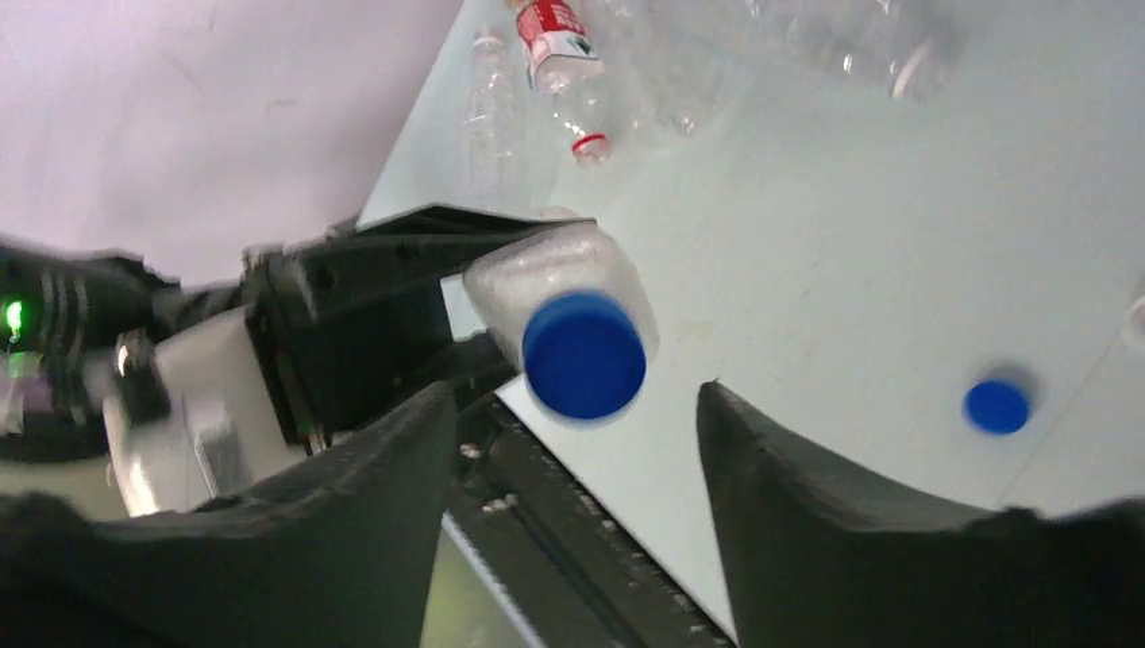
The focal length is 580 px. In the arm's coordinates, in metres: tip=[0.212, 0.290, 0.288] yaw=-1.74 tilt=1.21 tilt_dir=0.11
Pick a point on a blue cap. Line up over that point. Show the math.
Blue cap: at (582, 355)
Going straight down, the gripper lands at: (574, 394)
Gap right in the image ≈ 0.010 m
Gap up in the image ≈ 0.008 m
Image right, in the arm's axes = (cos(yaw), sin(yaw)) = (cos(-1.74), sin(-1.74)) = (-0.168, -0.986)
Image up, in the arm's axes = (-sin(yaw), cos(yaw)) = (0.986, -0.168)
Move = gap right · image right + gap up · image up = 0.010 · (-0.168, -0.986) + 0.008 · (0.986, -0.168) = (0.006, -0.011) m
Target = tip + move = (0.212, 0.290) + (0.006, -0.011) = (0.218, 0.279) m
Length of the move = √(0.006² + (-0.011)²) = 0.013 m
Lined up to begin with (within 0.02 m)? 0.013 < 0.02, so yes
